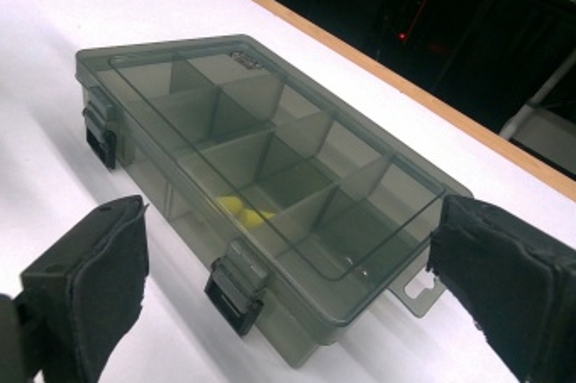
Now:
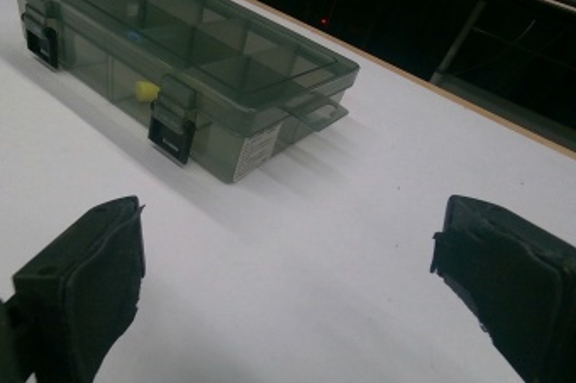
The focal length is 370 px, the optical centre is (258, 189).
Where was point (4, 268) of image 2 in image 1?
out of view
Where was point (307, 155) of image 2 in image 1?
[395, 309]
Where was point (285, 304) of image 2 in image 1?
out of view
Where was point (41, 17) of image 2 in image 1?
[102, 120]
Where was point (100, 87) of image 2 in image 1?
[158, 202]
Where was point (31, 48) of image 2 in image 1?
[90, 141]
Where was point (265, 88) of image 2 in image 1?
[357, 266]
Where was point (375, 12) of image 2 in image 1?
[461, 32]
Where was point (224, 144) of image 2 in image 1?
[297, 335]
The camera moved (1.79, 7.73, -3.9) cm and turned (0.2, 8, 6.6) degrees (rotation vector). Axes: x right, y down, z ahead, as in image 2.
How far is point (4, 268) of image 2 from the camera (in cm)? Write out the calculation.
In image 1: out of view, so can't triangulate
Depth by eye ≈ 12.9 cm
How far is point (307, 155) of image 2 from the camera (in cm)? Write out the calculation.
In image 1: (395, 309)
Lens distortion: small
Corrected for the turn = (395, 309) rotated by (-0.2, -8, -6.6) degrees = (351, 292)
Disparity in y = 292 - 155 = 137 px
Pixels from centre = 292 - 189 = 103 px
Depth = (focal length * move down - pixels from centre * move ahead) / disparity = (370 * 7.73 - 103 * (-3.9)) / 137 = (2860.1 - (-401.7)) / 137 = 3261.8 / 137 = 23.8 cm
